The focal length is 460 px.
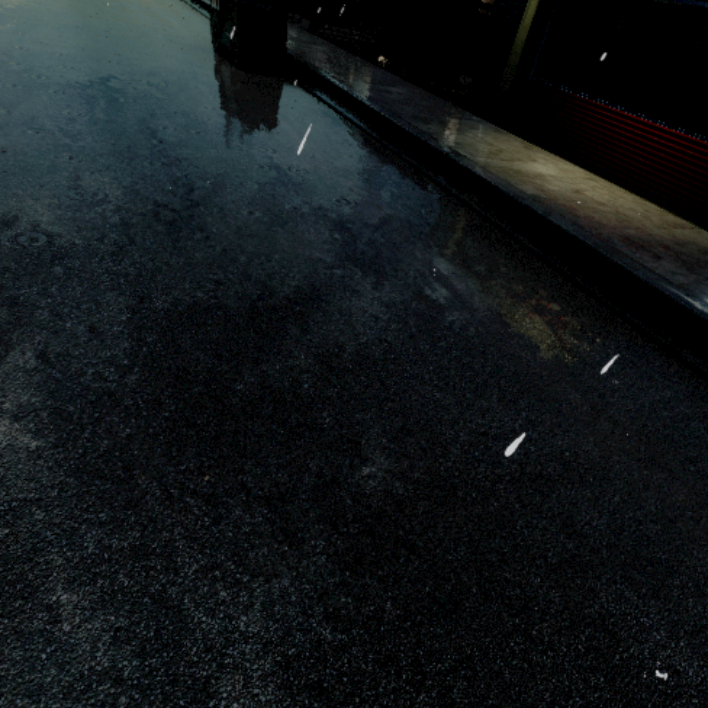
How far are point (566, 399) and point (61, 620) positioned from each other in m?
3.07

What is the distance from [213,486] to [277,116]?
292 inches

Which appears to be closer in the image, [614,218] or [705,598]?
[705,598]

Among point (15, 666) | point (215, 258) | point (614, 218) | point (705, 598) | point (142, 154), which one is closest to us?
point (15, 666)

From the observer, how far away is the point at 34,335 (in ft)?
9.08

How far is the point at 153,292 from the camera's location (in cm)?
334

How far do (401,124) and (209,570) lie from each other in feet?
25.9

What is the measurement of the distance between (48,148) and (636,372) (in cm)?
603

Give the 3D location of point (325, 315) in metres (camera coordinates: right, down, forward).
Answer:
(-0.20, -0.28, 3.51)

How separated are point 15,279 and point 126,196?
64.7 inches

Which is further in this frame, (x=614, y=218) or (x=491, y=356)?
(x=614, y=218)

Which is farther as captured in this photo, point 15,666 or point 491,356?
point 491,356

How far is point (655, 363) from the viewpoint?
3855 mm

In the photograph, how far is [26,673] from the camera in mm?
1476

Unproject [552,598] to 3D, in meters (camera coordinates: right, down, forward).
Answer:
(0.90, 1.11, 2.00)

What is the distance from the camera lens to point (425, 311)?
3.84m

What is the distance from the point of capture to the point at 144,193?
4622mm

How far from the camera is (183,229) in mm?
4179

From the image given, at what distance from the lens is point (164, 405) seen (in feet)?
8.25

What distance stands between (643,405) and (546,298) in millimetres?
1477

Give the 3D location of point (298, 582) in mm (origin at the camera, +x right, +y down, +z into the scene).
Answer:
(-229, 950, 1865)

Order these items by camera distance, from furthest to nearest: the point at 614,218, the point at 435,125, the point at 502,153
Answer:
the point at 435,125 > the point at 502,153 > the point at 614,218

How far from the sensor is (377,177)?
21.1 feet
